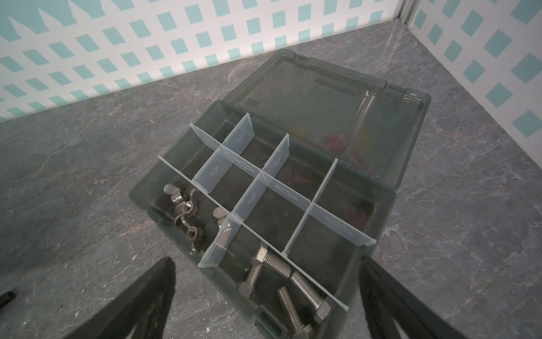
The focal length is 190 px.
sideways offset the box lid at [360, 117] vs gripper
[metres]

right by 0.166 metres

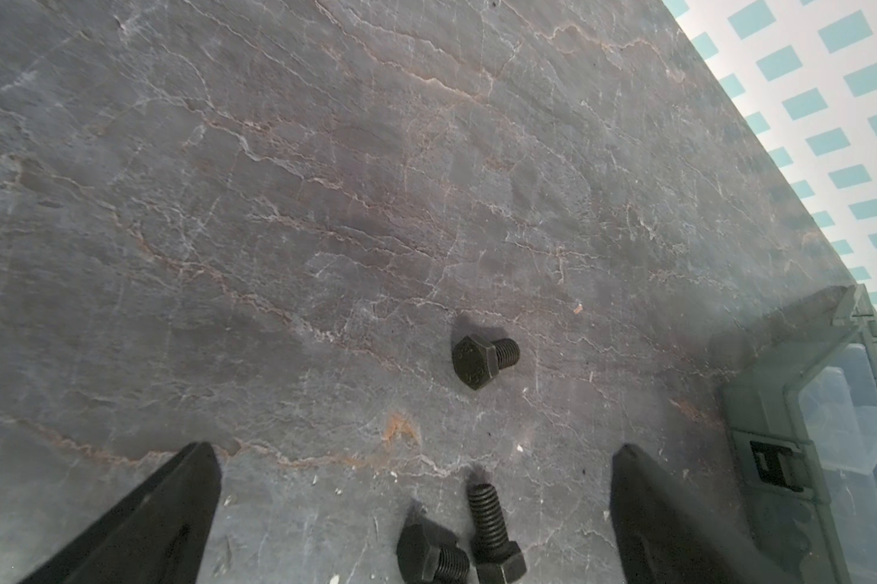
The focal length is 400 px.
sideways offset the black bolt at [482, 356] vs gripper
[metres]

right by 0.036 metres

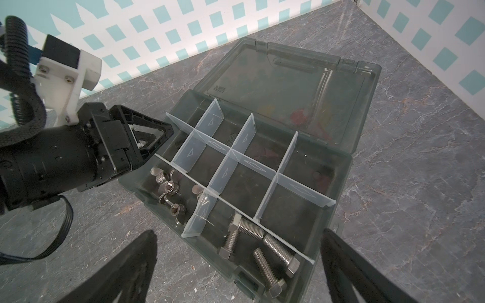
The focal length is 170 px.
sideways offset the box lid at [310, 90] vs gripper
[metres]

right by 0.145 metres

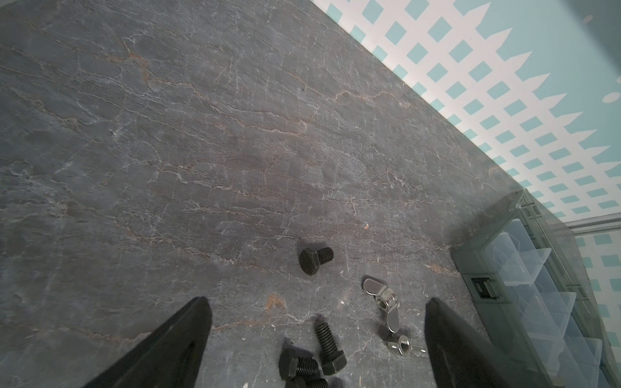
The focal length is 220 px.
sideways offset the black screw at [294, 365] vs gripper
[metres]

left by 0.015 metres

